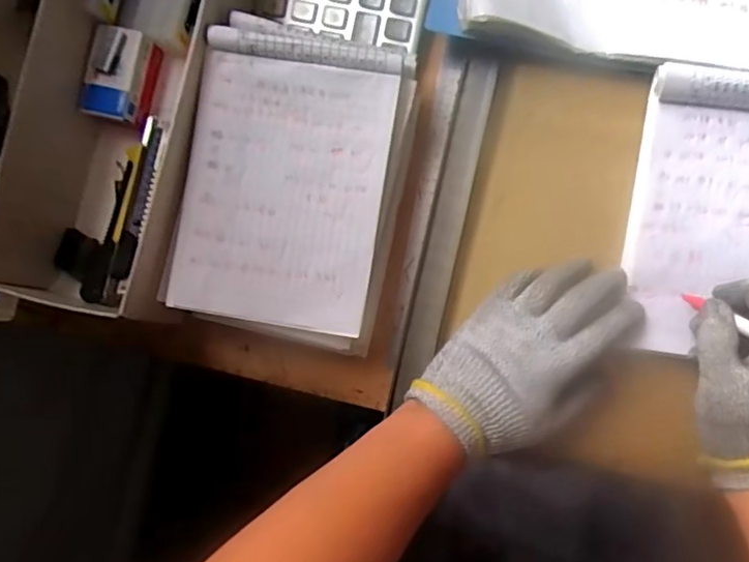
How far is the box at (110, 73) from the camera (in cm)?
45.0
